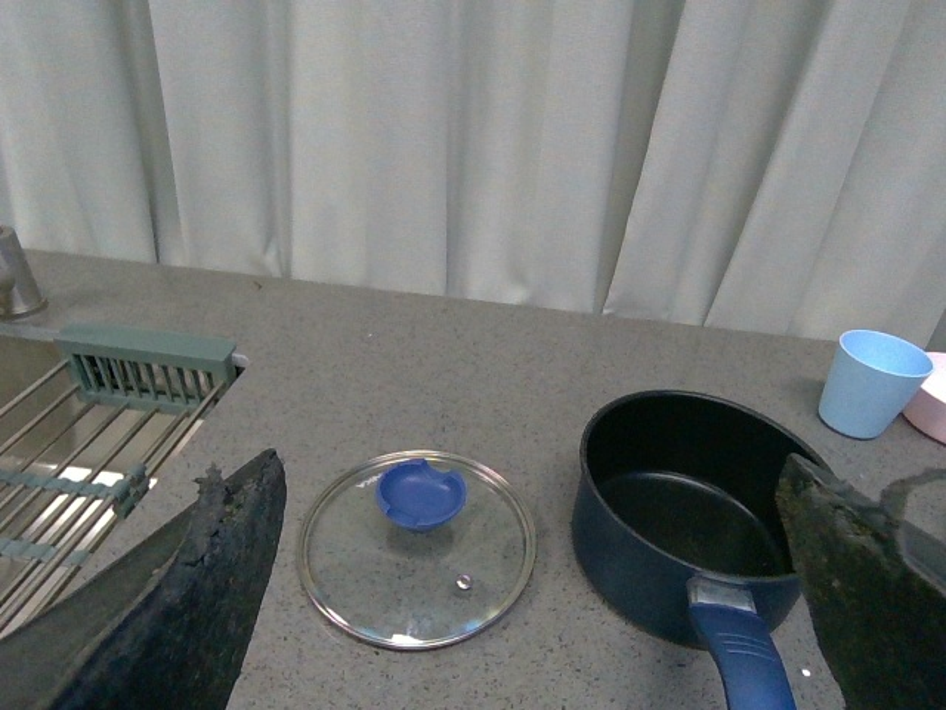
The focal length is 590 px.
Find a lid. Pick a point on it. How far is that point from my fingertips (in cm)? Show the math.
Where the fingertips would meet: at (531, 471), depth ≈ 10.2 cm
Lid: at (402, 587), depth ≈ 38.9 cm
Forward = object depth - fingertip depth = 38.9 - 10.2 = 28.7 cm
Right of the fingertips ≈ -5.6 cm
Down from the fingertips ≈ 12.9 cm
Total distance = √(forward² + right² + down²) = √(28.7² + (-5.6)² + 12.9²) = 32.0 cm
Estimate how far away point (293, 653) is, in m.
0.35
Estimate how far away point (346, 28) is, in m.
0.59
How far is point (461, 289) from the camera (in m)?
0.74
